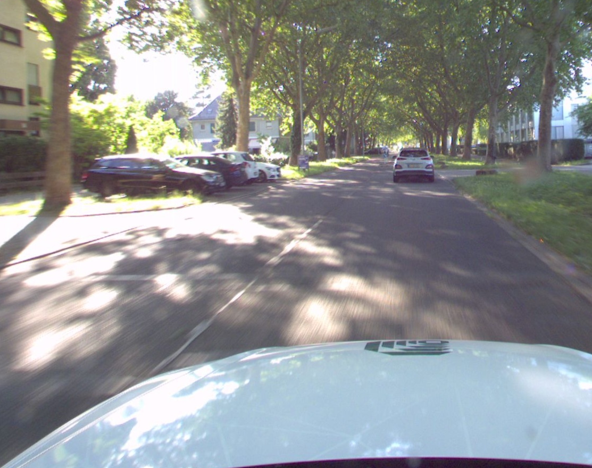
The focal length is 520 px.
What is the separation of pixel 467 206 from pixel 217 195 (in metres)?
9.49

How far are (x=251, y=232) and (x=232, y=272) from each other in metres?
3.18

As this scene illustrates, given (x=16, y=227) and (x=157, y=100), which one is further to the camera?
(x=157, y=100)

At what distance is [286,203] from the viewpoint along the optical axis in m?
15.2

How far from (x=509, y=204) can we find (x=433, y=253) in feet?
15.2

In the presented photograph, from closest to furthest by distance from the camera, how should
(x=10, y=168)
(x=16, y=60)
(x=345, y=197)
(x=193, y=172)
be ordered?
(x=345, y=197), (x=193, y=172), (x=10, y=168), (x=16, y=60)

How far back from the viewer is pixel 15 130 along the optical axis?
25520mm

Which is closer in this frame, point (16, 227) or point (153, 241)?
point (153, 241)

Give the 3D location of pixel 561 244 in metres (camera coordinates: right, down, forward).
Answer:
(3.87, 0.20, 7.02)

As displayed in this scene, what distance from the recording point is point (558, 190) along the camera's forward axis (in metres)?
12.8

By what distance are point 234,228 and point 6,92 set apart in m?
20.3

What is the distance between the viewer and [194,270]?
7229 mm

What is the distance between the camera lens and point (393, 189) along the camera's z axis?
18872 millimetres

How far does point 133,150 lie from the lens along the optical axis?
97.6 feet

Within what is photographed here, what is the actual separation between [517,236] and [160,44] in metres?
19.4

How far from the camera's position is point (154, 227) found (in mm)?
11531

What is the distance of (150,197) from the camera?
1698cm

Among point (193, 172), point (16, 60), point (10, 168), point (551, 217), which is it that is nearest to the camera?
point (551, 217)

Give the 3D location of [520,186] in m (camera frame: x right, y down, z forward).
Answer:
(7.05, -1.36, 15.07)

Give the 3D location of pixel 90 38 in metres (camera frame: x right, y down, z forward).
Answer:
(-5.54, -5.42, 15.07)

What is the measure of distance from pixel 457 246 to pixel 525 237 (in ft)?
4.66

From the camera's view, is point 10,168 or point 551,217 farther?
point 10,168

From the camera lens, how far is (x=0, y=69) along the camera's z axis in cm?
2533
